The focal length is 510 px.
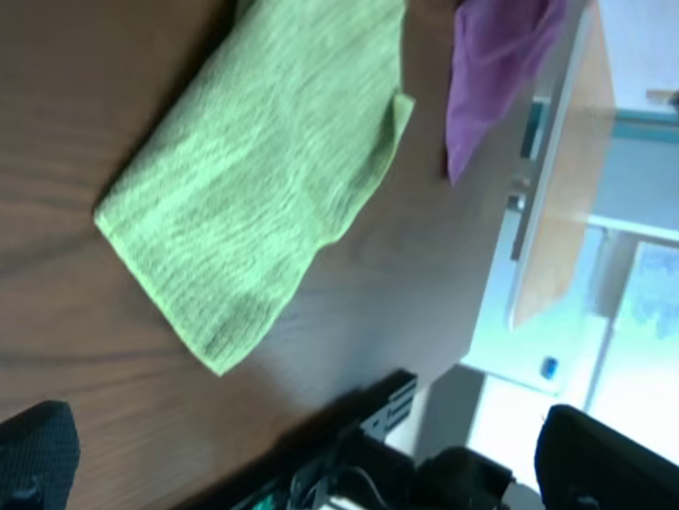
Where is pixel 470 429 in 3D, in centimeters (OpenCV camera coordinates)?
(88.6, 120.0, 354.5)

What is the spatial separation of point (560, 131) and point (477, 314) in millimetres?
583

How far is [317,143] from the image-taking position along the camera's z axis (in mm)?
368

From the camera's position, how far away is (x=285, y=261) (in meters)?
0.353

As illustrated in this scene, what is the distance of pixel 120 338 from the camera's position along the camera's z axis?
10.15 inches

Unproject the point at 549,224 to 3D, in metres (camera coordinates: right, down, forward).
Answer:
(0.575, -0.084, 1.436)

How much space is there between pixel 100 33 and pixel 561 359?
3.573 meters

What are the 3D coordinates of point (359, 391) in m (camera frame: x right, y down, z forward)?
(0.021, 0.152, 0.571)

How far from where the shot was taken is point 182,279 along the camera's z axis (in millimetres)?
281

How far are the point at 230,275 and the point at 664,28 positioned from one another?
149.3 centimetres

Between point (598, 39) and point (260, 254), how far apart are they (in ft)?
4.809

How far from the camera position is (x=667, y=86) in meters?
1.763

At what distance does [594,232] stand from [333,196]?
3.355m

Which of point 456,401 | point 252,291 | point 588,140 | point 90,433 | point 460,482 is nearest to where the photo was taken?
point 90,433

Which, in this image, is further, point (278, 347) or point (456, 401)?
point (456, 401)

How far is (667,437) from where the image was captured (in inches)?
119.63

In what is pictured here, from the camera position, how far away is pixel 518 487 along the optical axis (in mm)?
429

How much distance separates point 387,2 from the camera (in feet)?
1.315

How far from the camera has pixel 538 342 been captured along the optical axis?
3418mm

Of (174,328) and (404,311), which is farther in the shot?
(404,311)

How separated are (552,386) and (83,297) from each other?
3551 mm

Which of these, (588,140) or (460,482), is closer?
(460,482)

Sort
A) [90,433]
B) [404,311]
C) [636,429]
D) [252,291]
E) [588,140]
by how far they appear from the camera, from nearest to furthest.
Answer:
[90,433], [252,291], [404,311], [588,140], [636,429]
